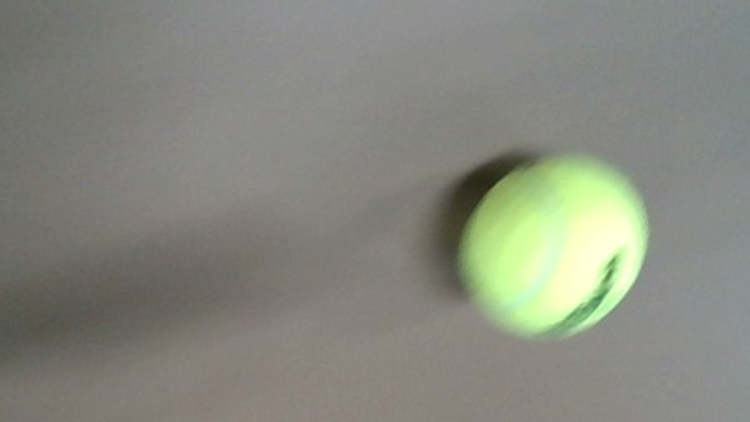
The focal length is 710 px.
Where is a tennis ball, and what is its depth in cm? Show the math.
Pixel: (552, 250)
Edge pixels: (494, 184), (615, 305)
Span in the image = √((615 − 494)² + (305 − 184)²) = 171 px
Actual span ≈ 6.6 cm
Depth = focal length × actual span / span in the image = 710 × 6.6 / 171 = 27.4 cm
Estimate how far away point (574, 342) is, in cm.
36.6
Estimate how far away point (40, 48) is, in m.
0.225
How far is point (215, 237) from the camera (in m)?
0.276
